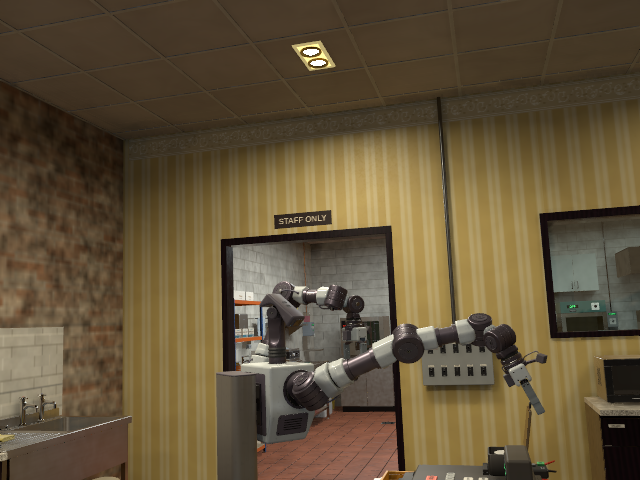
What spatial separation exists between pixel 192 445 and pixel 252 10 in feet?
11.520

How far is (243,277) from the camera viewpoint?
8196mm

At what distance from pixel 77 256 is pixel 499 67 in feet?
11.607

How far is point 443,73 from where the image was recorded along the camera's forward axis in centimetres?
440.9

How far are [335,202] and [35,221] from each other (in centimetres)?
228.6

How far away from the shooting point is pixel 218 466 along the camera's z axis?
81.31 inches

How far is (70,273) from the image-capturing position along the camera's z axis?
4.769m

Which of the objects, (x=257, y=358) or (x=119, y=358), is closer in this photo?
(x=257, y=358)

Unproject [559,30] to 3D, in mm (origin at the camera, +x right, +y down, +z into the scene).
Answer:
(1502, -1314, 3813)

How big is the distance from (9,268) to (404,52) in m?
3.048

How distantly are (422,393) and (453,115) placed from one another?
2193mm

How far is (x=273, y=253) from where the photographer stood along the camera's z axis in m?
9.449

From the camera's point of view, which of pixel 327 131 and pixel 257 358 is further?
pixel 327 131

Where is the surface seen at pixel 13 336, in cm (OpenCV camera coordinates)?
(-208.5, 65.6, 413.7)

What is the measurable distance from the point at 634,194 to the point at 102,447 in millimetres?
4110

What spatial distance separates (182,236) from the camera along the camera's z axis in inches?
210.69

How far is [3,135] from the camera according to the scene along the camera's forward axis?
419.6 cm

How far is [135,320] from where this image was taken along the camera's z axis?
5373 mm

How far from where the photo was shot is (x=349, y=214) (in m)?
4.976

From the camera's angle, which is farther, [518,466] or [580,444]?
[580,444]

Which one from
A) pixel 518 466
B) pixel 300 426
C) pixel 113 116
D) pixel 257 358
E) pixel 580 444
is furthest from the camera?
pixel 113 116

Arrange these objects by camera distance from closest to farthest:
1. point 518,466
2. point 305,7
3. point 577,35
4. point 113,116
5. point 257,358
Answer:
1. point 518,466
2. point 257,358
3. point 305,7
4. point 577,35
5. point 113,116

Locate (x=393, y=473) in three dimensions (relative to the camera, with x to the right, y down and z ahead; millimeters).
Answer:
(270, 857, 2233)
